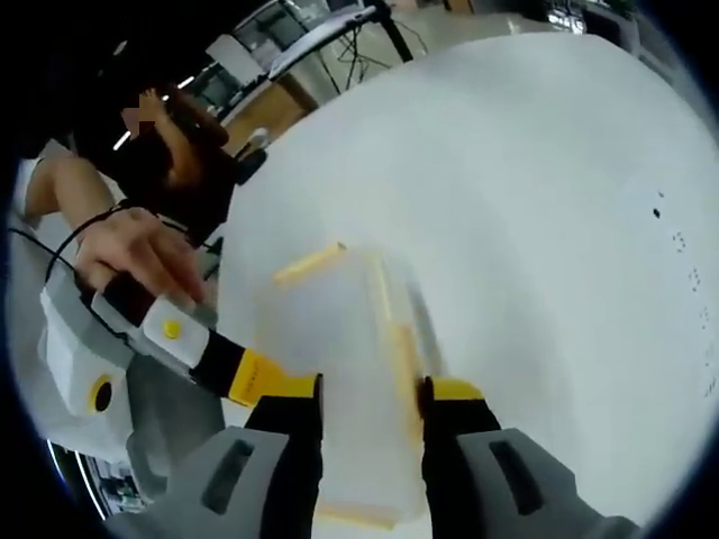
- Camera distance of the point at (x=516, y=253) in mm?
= 161
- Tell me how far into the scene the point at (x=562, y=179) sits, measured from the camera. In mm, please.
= 154
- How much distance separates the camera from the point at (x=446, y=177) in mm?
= 213
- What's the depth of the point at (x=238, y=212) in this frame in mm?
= 404
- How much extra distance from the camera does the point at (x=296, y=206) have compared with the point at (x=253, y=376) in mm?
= 216
